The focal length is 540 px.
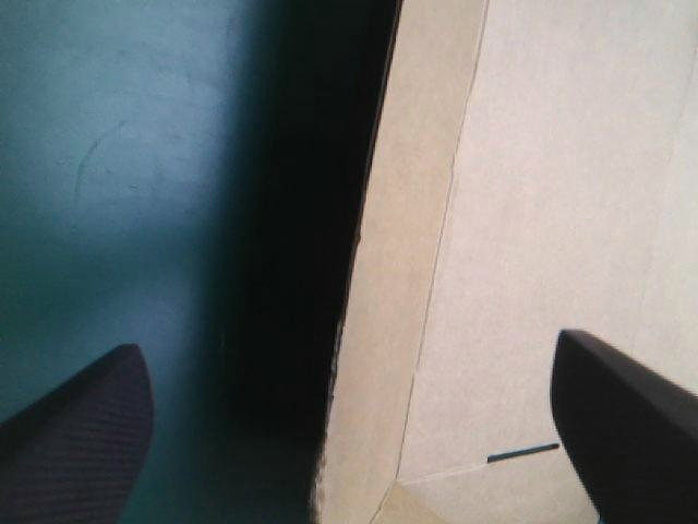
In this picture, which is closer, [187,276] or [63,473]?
[63,473]

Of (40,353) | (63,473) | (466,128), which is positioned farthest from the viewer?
(466,128)

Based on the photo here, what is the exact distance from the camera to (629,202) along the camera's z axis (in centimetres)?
30.7

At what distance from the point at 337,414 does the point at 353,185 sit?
0.300ft

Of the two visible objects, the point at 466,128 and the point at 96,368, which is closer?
the point at 96,368

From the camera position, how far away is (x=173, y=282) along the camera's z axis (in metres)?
0.177

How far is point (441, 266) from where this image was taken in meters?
0.239

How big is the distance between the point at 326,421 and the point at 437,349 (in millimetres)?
113

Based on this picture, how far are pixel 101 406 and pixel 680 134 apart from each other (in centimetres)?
34.2

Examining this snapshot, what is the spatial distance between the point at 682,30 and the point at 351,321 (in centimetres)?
28.5

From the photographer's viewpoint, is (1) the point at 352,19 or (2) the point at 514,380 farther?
(2) the point at 514,380

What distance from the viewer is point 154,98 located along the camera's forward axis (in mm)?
166

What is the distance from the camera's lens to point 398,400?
0.736 feet

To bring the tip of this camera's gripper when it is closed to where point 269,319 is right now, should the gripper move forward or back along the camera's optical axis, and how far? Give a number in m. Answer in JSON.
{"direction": "forward", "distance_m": 0.078}

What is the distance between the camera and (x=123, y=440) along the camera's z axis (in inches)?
4.18

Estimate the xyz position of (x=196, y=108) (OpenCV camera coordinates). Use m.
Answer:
(-0.047, -0.040, 0.173)

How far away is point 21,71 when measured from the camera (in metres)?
0.148

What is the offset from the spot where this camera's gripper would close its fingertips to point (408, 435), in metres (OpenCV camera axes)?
(0.027, 0.058, 0.122)

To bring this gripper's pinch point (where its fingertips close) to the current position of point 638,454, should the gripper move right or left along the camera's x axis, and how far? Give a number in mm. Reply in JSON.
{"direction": "right", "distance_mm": 46}

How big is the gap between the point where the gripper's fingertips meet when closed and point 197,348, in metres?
0.083

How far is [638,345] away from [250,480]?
0.253 metres

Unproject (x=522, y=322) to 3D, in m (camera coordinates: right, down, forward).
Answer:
(0.090, 0.044, 0.274)

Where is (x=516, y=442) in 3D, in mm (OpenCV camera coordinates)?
(90, 109, 284)

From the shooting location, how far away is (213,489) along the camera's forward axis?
0.196 meters

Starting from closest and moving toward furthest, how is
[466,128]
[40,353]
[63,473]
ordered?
[63,473] < [40,353] < [466,128]

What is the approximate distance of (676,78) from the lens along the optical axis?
312 mm

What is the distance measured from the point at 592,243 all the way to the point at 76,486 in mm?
274
